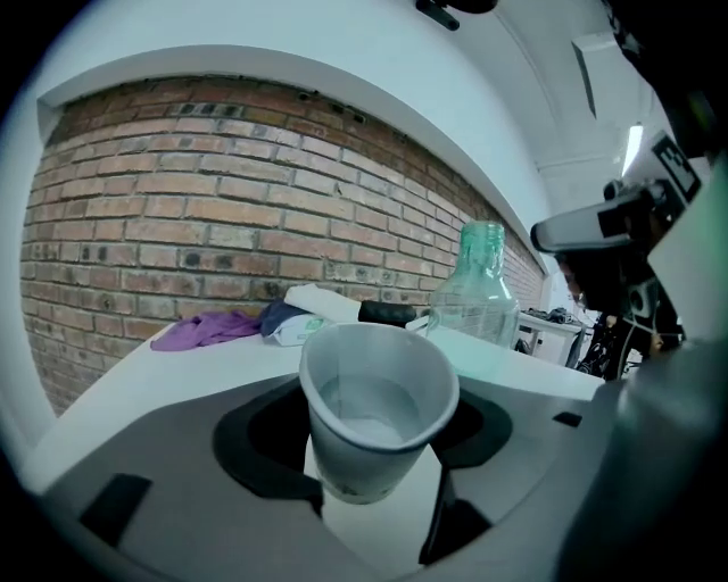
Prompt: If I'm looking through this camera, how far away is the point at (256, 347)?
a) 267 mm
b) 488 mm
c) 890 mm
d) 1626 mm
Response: a

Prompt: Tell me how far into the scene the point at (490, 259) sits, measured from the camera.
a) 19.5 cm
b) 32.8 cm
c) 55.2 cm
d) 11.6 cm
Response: a

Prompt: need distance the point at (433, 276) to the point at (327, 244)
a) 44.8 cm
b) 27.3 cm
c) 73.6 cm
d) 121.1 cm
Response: a

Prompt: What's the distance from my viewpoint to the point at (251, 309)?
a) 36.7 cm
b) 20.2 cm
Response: a

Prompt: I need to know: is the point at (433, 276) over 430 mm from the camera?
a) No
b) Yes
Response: b

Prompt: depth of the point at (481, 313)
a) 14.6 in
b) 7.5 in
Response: b

